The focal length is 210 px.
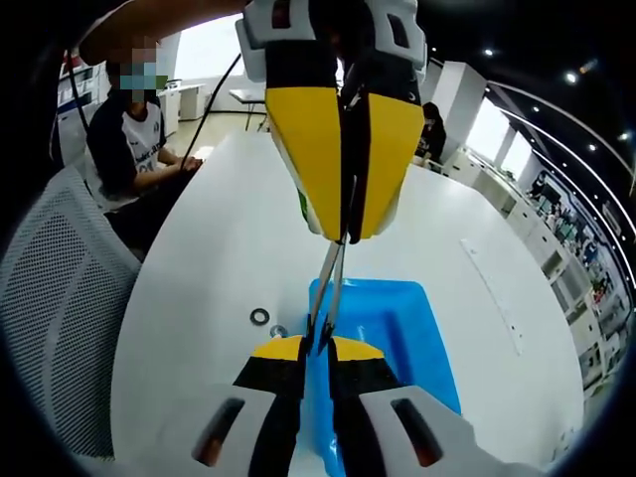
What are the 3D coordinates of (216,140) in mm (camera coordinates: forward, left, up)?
(2336, 1412, 1371)

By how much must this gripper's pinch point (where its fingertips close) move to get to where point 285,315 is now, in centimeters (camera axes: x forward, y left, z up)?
(7.8, 4.0, -1.2)

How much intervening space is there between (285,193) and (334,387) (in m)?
0.34

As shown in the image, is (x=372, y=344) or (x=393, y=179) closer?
(x=393, y=179)

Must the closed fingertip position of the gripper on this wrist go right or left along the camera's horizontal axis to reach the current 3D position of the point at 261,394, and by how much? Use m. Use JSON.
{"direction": "left", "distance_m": 0.024}

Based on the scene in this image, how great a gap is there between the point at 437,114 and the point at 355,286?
2.29m

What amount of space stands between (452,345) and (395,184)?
10.38 inches

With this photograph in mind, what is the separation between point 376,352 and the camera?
84 millimetres

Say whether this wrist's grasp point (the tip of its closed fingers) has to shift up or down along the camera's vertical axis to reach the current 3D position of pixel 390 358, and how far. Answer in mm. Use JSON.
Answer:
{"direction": "down", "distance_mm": 60}

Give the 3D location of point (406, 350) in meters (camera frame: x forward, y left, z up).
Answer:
(0.194, -0.093, -0.117)

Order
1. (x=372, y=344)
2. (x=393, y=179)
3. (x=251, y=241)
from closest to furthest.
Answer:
(x=393, y=179) < (x=372, y=344) < (x=251, y=241)

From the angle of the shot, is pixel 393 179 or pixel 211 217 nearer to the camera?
pixel 393 179

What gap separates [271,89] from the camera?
0.05 m

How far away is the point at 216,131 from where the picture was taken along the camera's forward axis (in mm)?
2626

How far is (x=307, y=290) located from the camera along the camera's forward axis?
23.2 cm

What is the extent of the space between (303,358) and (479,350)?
0.29 m

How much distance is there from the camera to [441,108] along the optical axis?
10.056ft

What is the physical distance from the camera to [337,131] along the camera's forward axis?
0.05 metres

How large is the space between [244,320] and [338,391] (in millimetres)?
151

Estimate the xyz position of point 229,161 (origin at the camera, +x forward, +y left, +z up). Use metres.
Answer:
(0.408, 0.203, 0.179)

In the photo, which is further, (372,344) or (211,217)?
(211,217)

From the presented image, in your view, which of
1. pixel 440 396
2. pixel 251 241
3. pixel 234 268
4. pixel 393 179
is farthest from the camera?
pixel 251 241

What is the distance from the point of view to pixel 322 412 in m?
0.14

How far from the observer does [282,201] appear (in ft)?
1.13

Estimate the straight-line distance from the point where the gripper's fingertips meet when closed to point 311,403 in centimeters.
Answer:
8.2

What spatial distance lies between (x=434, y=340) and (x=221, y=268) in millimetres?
239

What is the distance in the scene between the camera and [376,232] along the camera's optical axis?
6.7 centimetres
